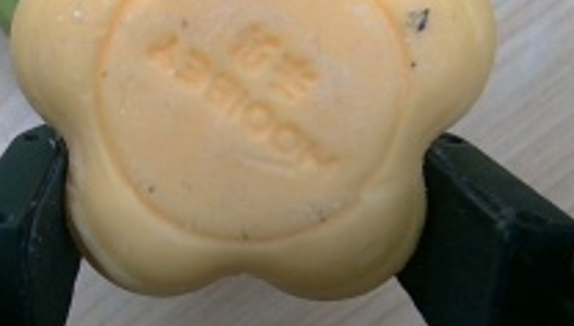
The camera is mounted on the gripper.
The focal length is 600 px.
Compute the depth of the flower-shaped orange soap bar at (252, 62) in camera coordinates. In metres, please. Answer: Close to 0.066 m.
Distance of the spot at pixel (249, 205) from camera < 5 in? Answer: yes
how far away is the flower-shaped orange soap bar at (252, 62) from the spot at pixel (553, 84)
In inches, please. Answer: My estimate is 4.9 in.
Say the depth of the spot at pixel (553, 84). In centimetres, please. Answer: About 16.9 cm.
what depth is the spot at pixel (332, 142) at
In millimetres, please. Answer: 70 mm.
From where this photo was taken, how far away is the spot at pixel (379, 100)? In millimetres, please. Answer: It's about 69 mm away.
